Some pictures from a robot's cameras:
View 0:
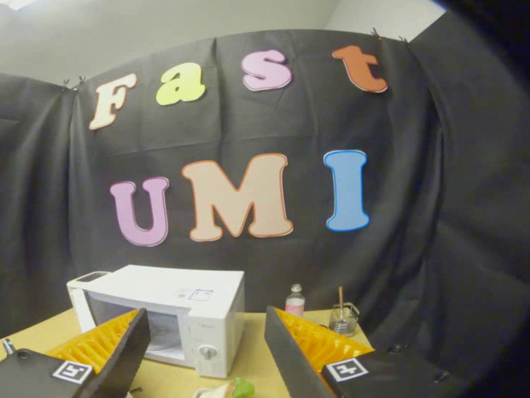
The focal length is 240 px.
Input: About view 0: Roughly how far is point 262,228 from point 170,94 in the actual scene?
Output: 707 mm
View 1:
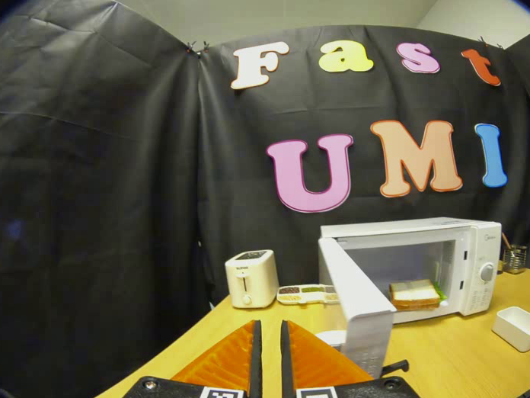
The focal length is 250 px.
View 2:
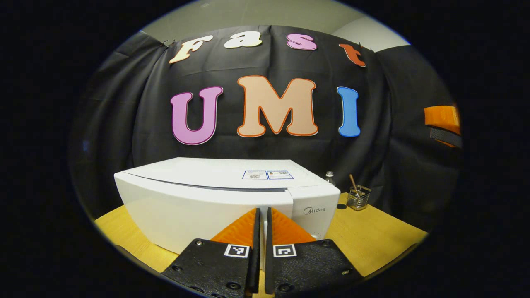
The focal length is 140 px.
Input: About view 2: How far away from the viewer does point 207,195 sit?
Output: 141 mm
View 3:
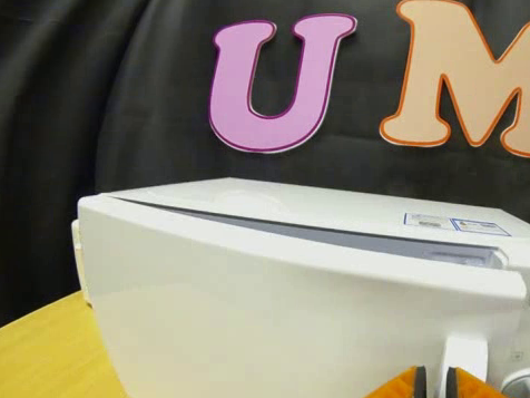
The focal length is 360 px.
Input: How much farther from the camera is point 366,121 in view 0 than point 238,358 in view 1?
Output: 673 mm
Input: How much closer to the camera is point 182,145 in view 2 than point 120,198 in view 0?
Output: 310 mm
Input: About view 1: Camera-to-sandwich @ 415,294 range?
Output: 434 mm
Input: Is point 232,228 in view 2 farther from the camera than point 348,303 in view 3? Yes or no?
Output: no
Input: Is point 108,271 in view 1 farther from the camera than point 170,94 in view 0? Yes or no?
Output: no
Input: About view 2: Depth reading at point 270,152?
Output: 527 mm
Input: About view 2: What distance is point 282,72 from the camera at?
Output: 490 mm
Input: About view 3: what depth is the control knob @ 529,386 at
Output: 151 mm
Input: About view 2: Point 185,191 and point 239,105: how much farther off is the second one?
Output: 356 mm
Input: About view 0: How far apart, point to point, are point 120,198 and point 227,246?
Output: 511 mm
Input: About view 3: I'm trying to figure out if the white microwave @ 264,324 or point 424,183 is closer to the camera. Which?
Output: the white microwave @ 264,324
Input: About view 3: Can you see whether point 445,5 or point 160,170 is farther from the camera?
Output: point 160,170
